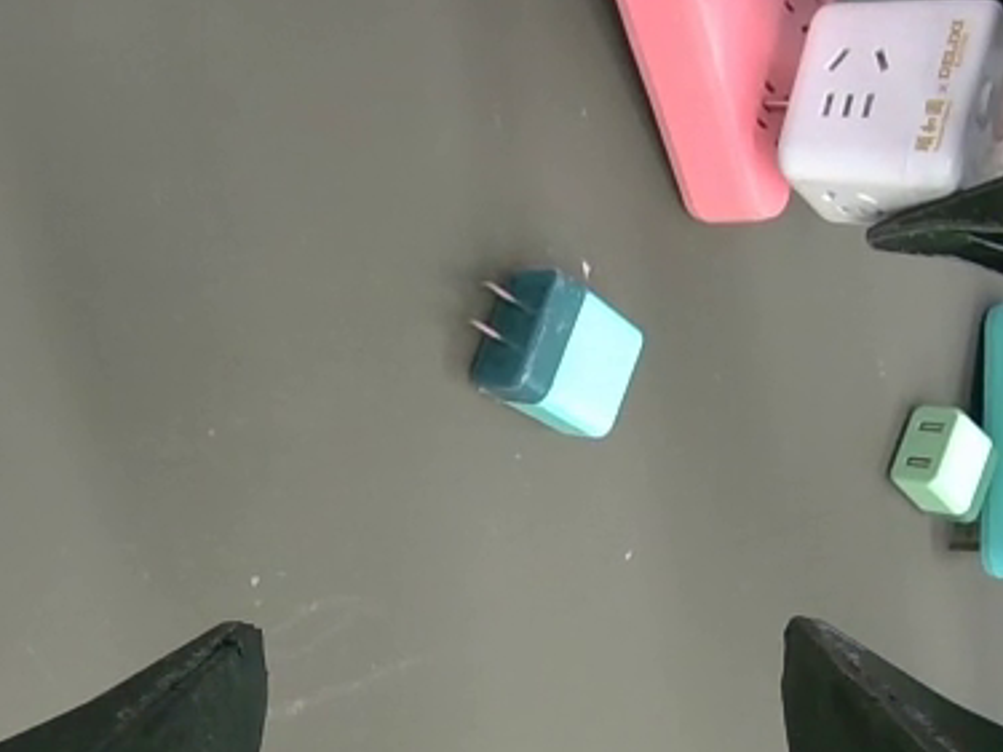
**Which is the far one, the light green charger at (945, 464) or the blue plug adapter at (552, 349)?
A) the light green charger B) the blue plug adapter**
A)

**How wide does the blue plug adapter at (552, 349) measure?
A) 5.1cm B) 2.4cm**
A)

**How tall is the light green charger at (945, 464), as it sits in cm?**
2.7cm.

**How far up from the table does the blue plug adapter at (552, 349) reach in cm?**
2.7cm.

